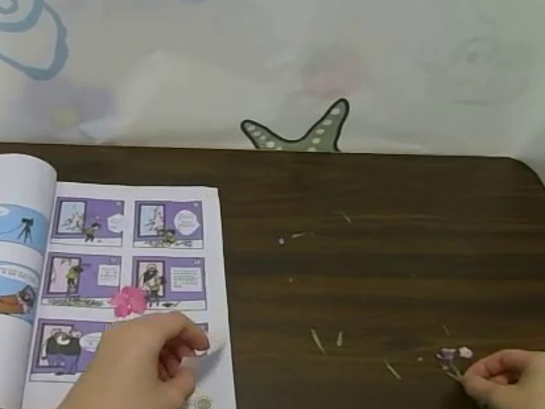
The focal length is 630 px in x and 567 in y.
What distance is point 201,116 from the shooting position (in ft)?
2.137

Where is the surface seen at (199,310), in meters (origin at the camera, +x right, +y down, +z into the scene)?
(-0.061, 0.097, 0.527)

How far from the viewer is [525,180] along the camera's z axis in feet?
2.545

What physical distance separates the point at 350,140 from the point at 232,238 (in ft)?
0.687

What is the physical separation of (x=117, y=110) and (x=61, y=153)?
0.089 metres

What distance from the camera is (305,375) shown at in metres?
0.533

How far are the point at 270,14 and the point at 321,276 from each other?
270 millimetres

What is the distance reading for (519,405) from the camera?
1.633 feet

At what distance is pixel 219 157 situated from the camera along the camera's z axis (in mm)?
701

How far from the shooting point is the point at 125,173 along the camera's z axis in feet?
2.111

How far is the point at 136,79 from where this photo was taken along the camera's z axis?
1.980 ft

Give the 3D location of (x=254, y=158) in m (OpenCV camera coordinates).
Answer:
(-0.022, -0.056, 0.711)

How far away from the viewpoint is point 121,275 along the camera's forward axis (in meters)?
0.532

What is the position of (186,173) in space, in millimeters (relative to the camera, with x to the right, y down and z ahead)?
(-91, -36, 661)

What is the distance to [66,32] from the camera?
548 mm

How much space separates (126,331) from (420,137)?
18.48 inches
